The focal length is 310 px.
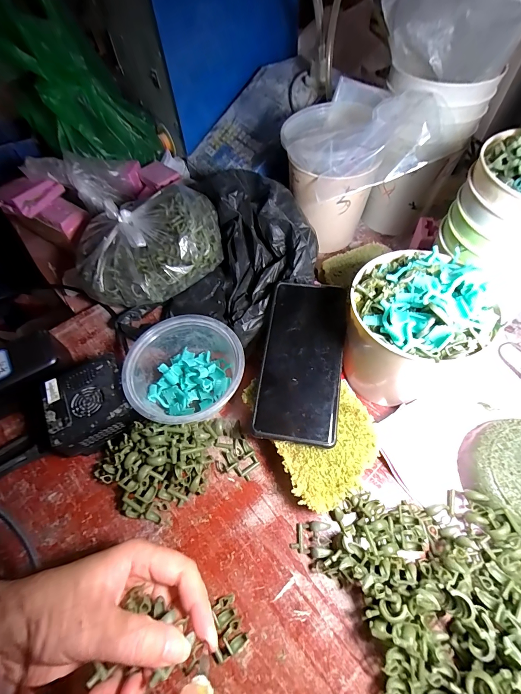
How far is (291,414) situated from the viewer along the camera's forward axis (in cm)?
27.6

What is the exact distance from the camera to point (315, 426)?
0.27m

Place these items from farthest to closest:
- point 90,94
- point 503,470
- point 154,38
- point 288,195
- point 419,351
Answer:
1. point 154,38
2. point 90,94
3. point 288,195
4. point 503,470
5. point 419,351

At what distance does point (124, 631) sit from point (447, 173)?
1.737 ft

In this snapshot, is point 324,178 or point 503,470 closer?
point 503,470

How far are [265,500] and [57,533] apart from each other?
19.2 centimetres

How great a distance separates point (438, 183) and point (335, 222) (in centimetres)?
13.7

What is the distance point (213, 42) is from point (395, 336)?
0.56 meters

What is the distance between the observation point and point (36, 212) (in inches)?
18.44

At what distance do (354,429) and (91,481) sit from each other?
0.26m

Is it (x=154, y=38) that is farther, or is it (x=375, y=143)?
(x=154, y=38)

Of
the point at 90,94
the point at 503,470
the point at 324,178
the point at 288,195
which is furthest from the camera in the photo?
the point at 90,94

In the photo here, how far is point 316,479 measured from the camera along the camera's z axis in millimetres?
267

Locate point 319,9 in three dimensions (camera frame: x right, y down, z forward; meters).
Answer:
(0.074, -0.426, 0.389)

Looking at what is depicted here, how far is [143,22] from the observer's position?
0.56m

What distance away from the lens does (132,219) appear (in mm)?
369

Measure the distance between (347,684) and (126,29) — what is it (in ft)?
3.25

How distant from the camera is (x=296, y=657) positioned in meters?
0.23

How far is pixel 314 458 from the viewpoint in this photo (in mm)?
274

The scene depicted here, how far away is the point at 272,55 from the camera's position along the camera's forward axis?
56.3 cm

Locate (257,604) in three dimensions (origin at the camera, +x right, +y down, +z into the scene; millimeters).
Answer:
(-2, 209, 249)

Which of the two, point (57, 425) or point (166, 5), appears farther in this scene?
point (166, 5)

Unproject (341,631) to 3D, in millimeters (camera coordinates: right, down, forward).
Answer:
(63, 221, 239)
